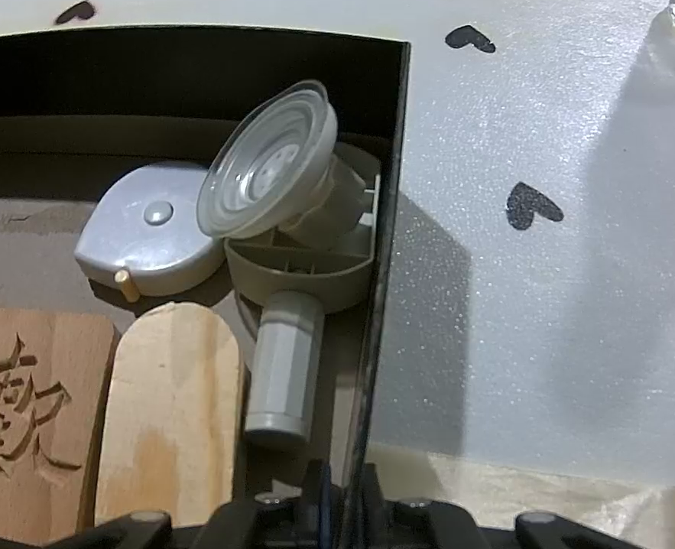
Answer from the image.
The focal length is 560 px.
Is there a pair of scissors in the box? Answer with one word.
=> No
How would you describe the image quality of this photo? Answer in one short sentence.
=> The photo is a little soft and grainy, but the objects are still easy to make out.
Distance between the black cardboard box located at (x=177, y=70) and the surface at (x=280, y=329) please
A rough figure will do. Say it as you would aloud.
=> ten centimetres
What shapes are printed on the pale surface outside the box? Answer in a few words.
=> Dark hearts
